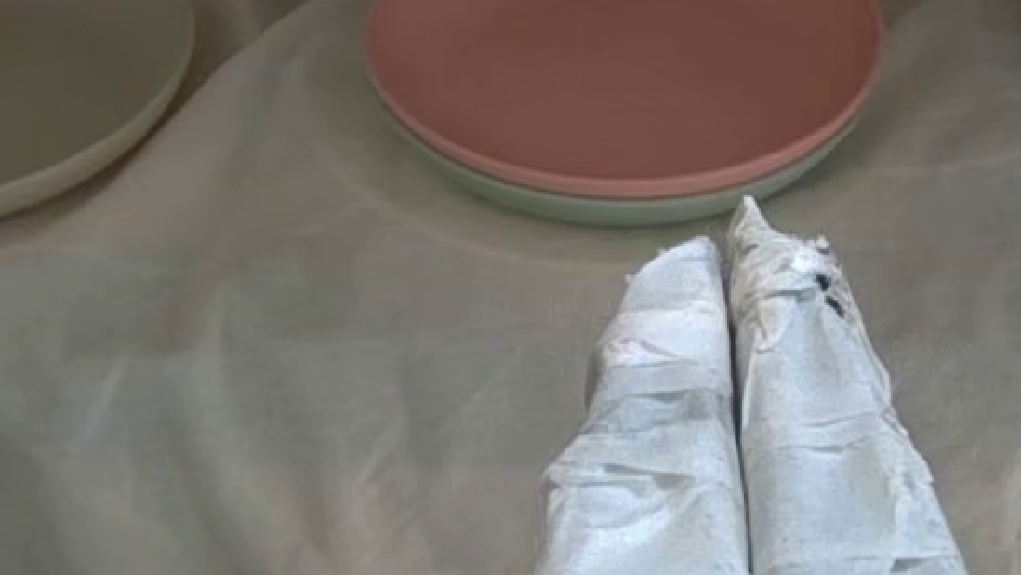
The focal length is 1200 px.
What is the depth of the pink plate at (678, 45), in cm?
44.4
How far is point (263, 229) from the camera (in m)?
0.42
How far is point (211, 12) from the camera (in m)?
0.49
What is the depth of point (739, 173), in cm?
39.4
